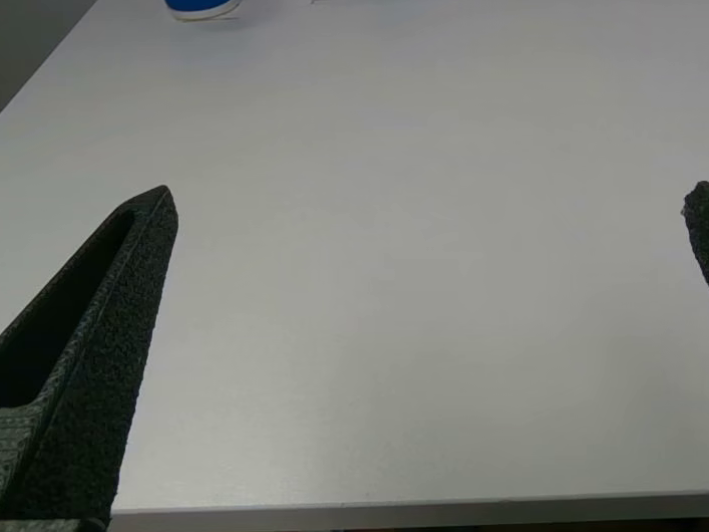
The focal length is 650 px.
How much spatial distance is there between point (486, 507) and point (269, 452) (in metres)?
0.08

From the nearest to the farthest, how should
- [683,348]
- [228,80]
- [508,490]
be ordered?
[508,490] < [683,348] < [228,80]

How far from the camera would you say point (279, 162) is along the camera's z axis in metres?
0.36

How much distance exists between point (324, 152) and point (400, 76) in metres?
0.09

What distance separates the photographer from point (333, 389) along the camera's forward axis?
0.25 m

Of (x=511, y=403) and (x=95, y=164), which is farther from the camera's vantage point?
(x=95, y=164)

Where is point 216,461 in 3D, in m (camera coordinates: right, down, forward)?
(-0.049, 0.069, 0.238)

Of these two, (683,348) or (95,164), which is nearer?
(683,348)

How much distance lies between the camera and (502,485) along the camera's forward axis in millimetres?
217

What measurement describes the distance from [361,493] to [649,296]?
142mm

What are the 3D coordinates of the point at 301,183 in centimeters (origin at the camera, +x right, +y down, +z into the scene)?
(-2.8, -4.5, 34.6)

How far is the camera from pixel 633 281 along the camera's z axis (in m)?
0.27

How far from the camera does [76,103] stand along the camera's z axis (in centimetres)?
43.7

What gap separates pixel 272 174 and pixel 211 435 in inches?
6.15

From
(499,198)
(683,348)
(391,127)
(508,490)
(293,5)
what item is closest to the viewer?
(508,490)

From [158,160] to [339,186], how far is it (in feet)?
0.37

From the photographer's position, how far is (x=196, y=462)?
239mm

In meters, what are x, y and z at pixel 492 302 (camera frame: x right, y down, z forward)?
(0.059, 0.015, 0.272)

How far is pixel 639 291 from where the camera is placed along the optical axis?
0.27 meters

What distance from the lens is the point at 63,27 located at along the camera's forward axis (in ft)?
2.64

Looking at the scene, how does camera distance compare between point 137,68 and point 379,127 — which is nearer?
point 379,127

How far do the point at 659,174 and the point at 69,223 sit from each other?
305 millimetres

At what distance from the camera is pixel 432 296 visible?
0.914 feet
